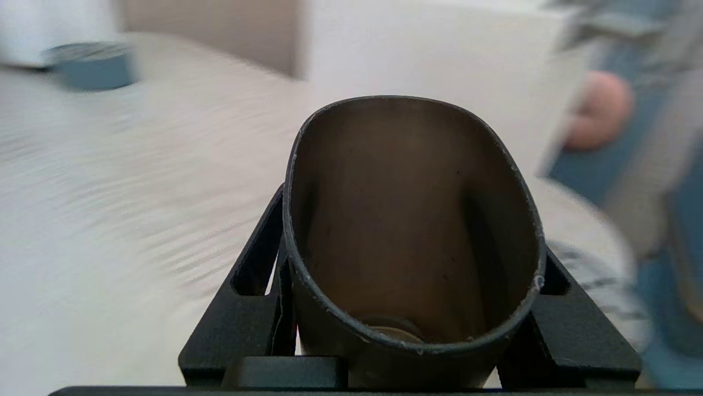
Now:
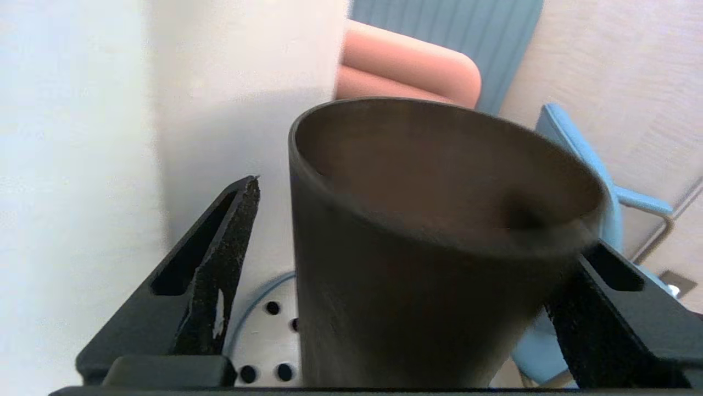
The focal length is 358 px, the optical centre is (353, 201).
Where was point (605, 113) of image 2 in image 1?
out of view
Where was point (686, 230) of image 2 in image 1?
out of view
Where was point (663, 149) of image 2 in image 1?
out of view
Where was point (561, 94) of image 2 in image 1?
out of view
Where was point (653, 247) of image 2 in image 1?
out of view
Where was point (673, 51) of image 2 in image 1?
out of view
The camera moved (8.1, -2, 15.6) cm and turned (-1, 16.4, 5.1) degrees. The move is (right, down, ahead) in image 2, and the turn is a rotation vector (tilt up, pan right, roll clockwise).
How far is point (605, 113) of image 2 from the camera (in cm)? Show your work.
Match in image 1: out of view, so can't triangulate
Estimated depth ~ 94.0 cm
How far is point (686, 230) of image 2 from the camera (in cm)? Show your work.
Match in image 1: out of view, so can't triangulate
Estimated depth ~ 99.6 cm
